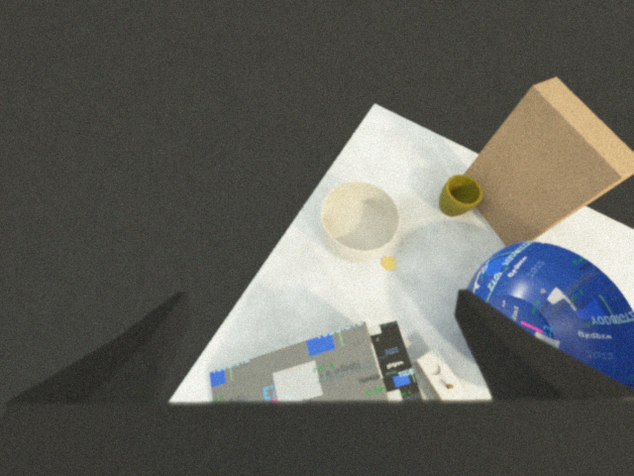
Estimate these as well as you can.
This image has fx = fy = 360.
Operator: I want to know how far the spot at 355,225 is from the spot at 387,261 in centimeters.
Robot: 7.7 cm
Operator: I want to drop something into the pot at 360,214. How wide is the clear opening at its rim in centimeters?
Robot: 11.6 cm
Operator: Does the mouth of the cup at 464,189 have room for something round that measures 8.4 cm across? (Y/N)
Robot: N
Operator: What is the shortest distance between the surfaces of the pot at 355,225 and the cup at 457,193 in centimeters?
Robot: 8.9 cm
